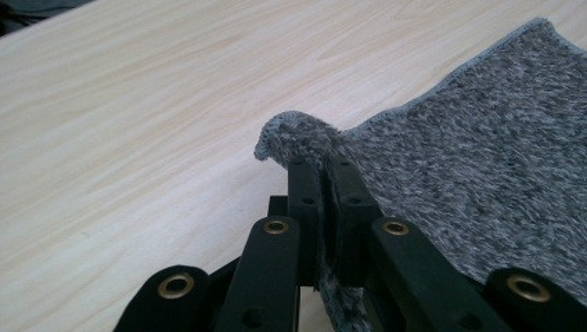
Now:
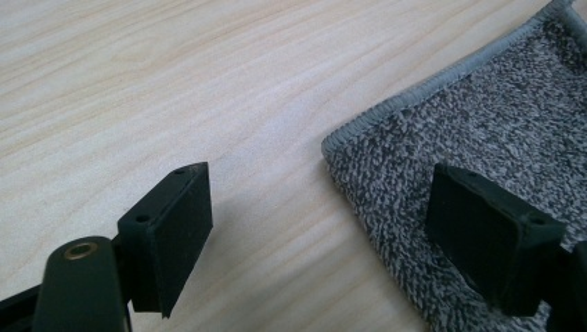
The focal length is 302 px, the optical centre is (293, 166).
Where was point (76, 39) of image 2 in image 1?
[194, 106]
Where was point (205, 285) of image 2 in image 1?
hidden
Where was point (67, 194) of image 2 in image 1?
[204, 203]
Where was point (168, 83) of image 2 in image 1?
[256, 129]
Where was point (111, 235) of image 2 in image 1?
[234, 227]
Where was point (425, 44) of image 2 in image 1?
[427, 89]
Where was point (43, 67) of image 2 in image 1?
[177, 125]
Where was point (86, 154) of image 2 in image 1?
[212, 178]
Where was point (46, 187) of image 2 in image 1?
[191, 199]
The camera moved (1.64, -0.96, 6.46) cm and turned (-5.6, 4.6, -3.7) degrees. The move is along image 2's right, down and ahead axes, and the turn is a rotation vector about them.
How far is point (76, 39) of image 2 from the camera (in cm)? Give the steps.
Same point in image 1: (194, 106)
Lens distortion: small
Without the rotation = (194, 106) rotated by (5.6, -4.6, 3.7) degrees = (169, 65)
Parallax in x = 169 - 76 = 93 px
Pixels from centre = 169 - 293 = -124 px
Depth = (focal length * move right - pixels from centre * move ahead) / parallax = (302 * 1.64 - (-124) * 6.46) / 93 = (495.28 - (-801.04)) / 93 = 1296.32 / 93 = 13.9 cm
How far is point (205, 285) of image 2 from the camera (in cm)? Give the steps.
Same point in image 1: hidden, so can't triangulate
Depth ≈ 10.4 cm
